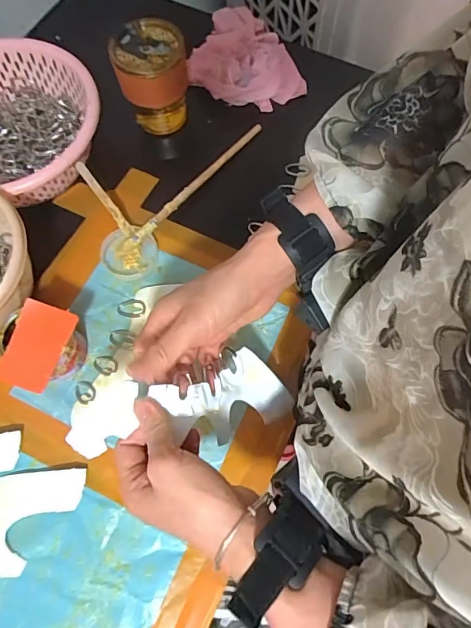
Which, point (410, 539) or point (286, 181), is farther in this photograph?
point (286, 181)

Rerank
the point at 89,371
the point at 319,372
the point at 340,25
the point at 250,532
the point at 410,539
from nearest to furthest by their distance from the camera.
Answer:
the point at 410,539
the point at 250,532
the point at 319,372
the point at 89,371
the point at 340,25

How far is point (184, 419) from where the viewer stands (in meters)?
0.35

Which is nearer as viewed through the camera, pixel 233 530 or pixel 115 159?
pixel 233 530

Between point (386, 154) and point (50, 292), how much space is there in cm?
39.5

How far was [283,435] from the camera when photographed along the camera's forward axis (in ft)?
1.54

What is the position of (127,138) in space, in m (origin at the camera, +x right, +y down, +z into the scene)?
(-0.140, -0.228, 0.579)

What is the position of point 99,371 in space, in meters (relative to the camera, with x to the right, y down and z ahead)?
(-0.147, 0.062, 0.490)

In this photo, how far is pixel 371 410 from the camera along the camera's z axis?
0.922 feet

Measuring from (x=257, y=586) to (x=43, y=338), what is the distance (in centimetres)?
28.5

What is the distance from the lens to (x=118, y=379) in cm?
48.0

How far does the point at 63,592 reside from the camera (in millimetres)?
425

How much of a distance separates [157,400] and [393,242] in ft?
0.69

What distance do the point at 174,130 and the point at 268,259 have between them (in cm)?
35.4

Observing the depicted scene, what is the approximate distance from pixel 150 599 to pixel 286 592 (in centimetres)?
21.8

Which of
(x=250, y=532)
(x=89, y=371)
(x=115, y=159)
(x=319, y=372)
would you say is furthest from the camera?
(x=115, y=159)

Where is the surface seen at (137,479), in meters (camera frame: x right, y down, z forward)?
(-0.068, 0.115, 0.318)

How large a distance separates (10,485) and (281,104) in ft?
1.83

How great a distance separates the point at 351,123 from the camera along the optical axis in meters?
0.34

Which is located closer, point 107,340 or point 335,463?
point 335,463

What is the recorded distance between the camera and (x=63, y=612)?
0.42 meters

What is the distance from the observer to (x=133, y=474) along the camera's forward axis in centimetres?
32.2

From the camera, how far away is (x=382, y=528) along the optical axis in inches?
8.73
